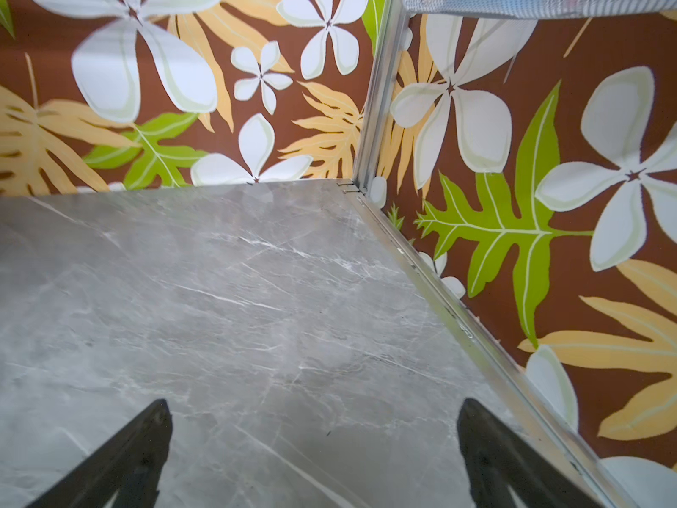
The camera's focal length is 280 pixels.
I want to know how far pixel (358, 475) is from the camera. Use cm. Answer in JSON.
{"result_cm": 20.9}
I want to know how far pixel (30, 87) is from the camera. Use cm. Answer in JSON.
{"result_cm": 34.0}
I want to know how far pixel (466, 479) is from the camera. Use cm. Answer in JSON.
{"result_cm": 22.2}
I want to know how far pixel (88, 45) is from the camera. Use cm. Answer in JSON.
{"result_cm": 34.2}
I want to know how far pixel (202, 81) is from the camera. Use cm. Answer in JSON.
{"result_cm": 41.7}
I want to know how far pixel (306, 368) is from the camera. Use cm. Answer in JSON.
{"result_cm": 26.2}
